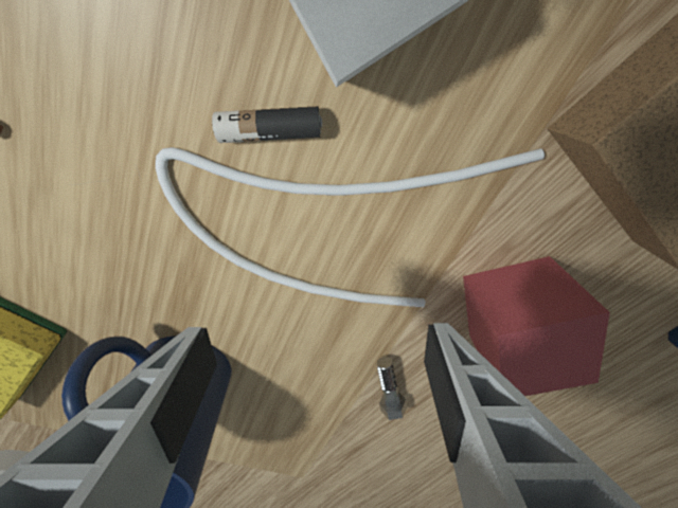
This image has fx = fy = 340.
| camera-to-block near (536, 325) distance | 0.18 m |
| measured depth of the bolt near (391, 400) | 0.26 m |
| the battery near (267, 124) camera distance | 0.16 m |
| which nearer the point at (214, 318) vs the point at (77, 152) | the point at (77, 152) |
